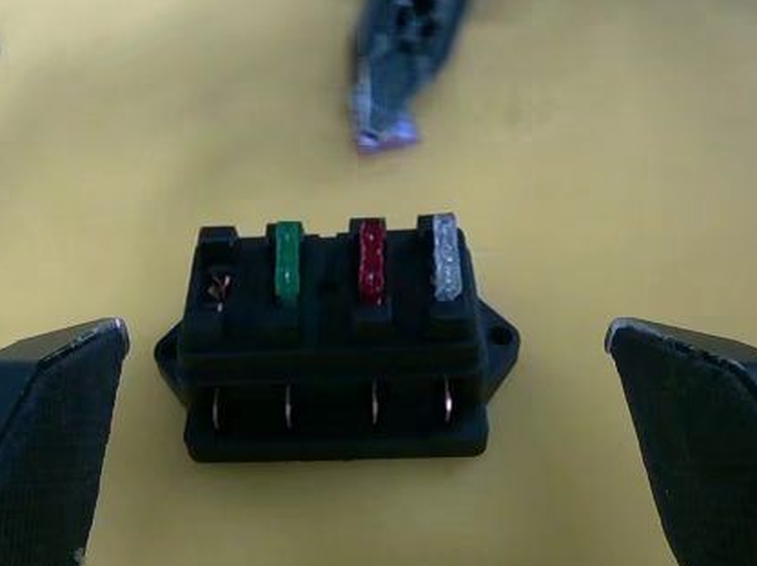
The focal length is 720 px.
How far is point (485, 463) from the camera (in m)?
0.148
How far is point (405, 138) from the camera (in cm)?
21.4
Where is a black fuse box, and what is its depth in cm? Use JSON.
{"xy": [338, 360], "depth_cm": 13.8}
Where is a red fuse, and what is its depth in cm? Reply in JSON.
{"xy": [369, 276], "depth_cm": 13.9}
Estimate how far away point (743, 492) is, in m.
0.072
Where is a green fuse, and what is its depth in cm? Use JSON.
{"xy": [289, 233], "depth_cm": 14.7}
